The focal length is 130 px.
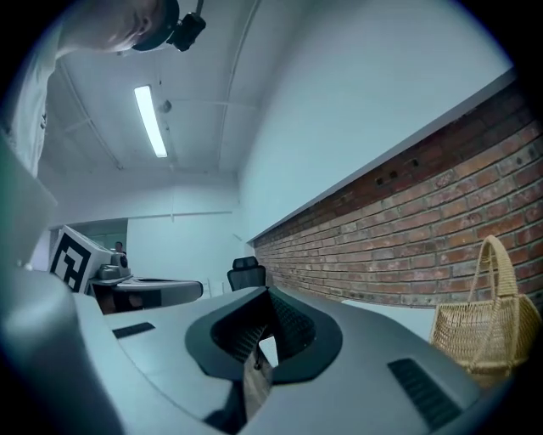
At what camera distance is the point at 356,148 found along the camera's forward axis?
470 mm

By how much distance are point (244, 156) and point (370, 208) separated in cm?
228.0

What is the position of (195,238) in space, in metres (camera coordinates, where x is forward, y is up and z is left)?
(2.272, -0.240, 1.428)

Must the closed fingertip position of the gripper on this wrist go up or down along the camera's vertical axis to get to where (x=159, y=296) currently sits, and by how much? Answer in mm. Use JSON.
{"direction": "down", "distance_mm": 22}

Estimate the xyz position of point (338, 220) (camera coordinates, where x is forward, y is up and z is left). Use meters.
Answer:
(0.766, 0.034, -0.447)

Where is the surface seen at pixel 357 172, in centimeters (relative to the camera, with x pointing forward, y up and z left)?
(51.8, 25.3, -42.1)

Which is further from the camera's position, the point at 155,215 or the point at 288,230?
the point at 155,215

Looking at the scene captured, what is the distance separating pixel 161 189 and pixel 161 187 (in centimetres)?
6.1

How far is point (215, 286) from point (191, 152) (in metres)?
2.64

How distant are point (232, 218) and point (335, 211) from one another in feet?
7.23

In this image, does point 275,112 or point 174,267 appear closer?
point 275,112

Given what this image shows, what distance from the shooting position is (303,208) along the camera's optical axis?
3.113ft

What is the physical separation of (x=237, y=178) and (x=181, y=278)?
239.1cm

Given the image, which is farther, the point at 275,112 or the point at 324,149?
the point at 275,112

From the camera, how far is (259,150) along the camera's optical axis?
5.064 feet

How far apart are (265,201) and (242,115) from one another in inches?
55.57

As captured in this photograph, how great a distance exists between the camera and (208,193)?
8.328 ft

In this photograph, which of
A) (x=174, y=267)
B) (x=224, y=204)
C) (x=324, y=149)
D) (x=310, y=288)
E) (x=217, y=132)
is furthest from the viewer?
(x=224, y=204)

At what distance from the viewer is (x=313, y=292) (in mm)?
996

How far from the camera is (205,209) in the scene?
2453 millimetres

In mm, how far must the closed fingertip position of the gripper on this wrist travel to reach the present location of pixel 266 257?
1875

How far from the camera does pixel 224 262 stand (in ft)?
7.79

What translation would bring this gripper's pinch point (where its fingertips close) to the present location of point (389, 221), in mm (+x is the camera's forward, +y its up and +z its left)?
(377, 75, -579)

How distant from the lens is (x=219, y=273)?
7.520ft

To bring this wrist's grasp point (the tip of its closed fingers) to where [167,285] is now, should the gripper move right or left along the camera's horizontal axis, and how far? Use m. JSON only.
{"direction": "left", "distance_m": 0.108}

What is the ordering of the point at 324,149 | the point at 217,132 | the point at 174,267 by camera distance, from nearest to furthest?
the point at 324,149 → the point at 217,132 → the point at 174,267

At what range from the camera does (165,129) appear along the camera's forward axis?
55.44 inches
